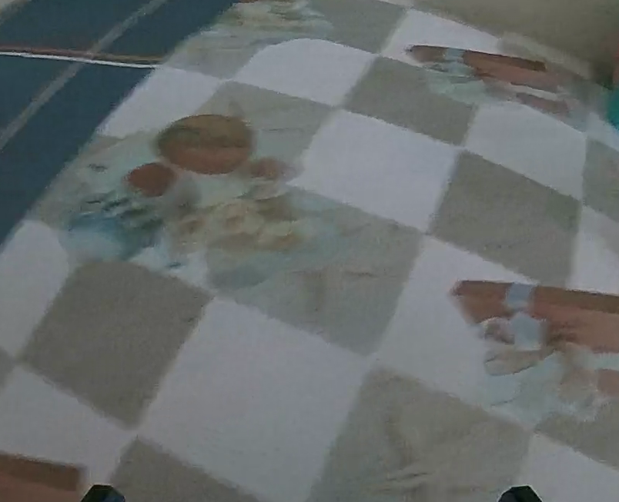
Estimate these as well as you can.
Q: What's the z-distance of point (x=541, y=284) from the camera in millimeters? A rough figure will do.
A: About 182 millimeters.
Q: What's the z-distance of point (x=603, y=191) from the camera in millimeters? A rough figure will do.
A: About 214 millimeters.
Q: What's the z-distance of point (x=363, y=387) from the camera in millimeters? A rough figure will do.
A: About 160 millimeters.
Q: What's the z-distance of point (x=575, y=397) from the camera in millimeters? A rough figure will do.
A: About 155 millimeters.
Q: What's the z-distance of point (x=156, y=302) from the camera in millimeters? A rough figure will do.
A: About 180 millimeters.
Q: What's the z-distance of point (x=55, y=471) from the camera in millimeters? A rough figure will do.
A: About 142 millimeters.
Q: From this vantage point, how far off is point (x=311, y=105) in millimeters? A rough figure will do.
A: About 242 millimeters.
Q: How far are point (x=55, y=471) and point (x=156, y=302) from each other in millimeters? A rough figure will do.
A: About 77 millimeters.
